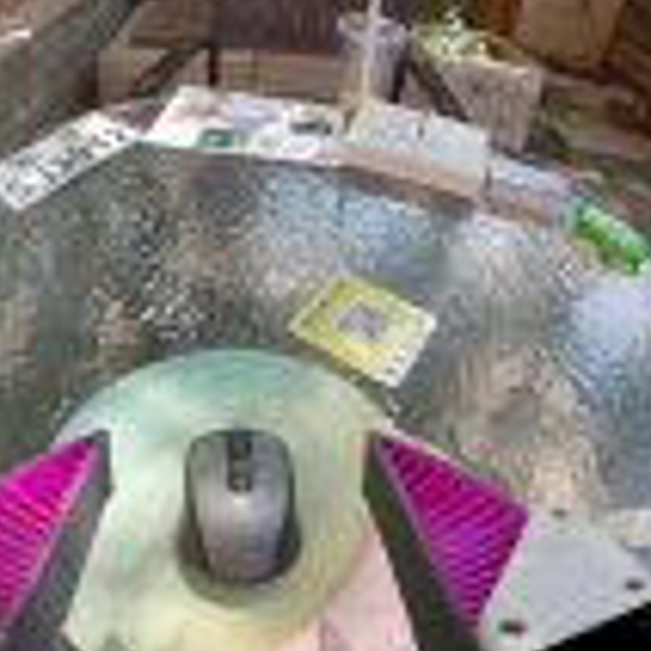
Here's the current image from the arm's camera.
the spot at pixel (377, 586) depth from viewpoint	10 inches
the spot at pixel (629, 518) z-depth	12 inches
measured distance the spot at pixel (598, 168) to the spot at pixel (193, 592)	104 inches
